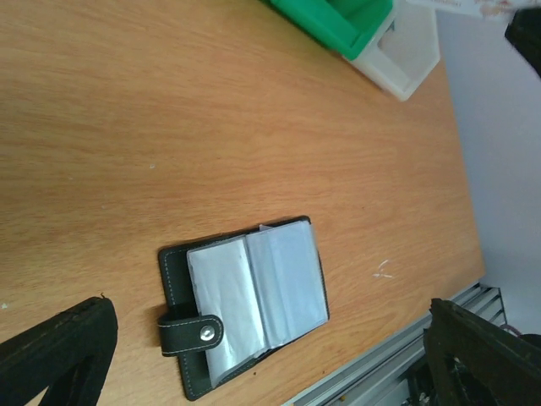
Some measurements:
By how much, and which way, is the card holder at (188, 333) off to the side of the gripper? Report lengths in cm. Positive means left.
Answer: 5.2
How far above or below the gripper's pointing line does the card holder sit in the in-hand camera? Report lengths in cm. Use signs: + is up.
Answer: -9.5
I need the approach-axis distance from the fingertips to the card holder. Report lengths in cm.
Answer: 7.9
